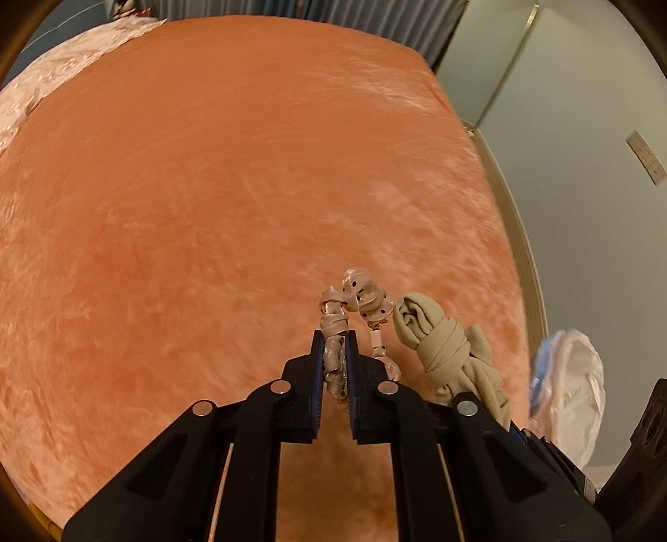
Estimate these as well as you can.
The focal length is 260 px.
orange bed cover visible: yes
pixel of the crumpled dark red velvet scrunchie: can't see any crumpled dark red velvet scrunchie
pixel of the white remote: not in the image
